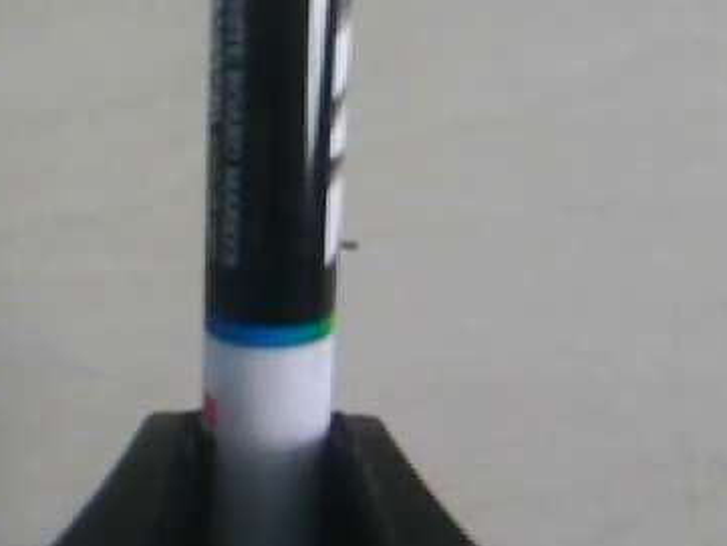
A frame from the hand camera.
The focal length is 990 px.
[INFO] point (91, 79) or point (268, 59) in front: point (268, 59)
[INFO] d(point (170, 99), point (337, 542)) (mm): 76
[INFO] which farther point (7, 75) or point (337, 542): point (7, 75)
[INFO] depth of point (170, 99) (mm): 148
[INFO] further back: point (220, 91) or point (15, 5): point (15, 5)
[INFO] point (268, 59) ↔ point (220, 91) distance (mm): 6
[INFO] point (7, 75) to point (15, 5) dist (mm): 11
